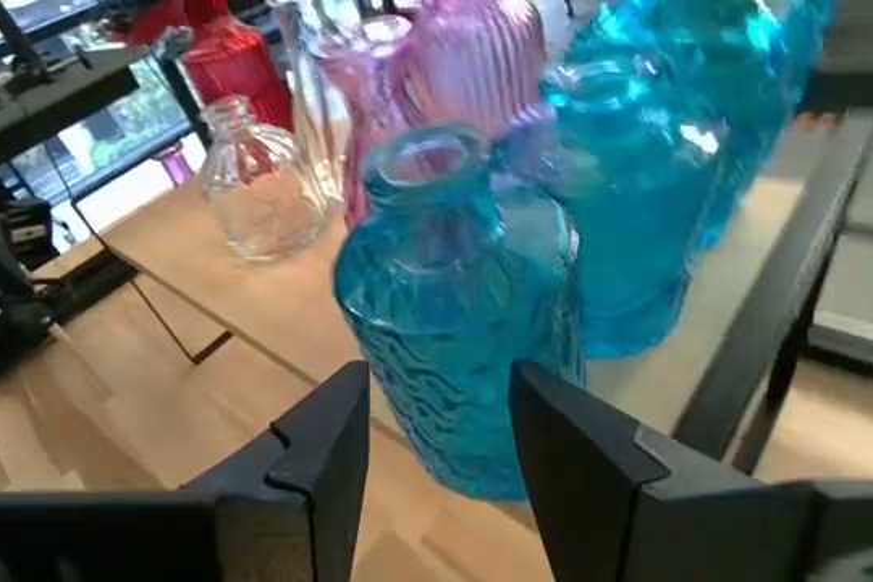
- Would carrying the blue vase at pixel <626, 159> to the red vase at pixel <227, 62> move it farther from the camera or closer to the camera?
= farther
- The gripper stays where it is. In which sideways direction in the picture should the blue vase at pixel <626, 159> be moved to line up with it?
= left
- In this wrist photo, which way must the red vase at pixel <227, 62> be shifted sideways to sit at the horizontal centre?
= right
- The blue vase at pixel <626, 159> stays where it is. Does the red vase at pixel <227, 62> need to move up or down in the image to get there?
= down
